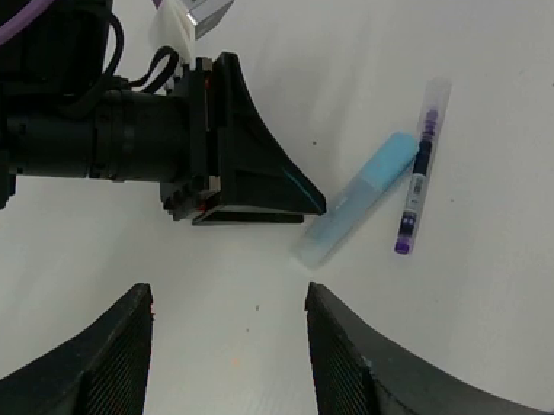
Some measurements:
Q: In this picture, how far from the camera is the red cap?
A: I don't see any red cap in this image.
Q: Point to the dark pen, then give the depth in centimetres.
A: (x=419, y=169), 40.4 cm
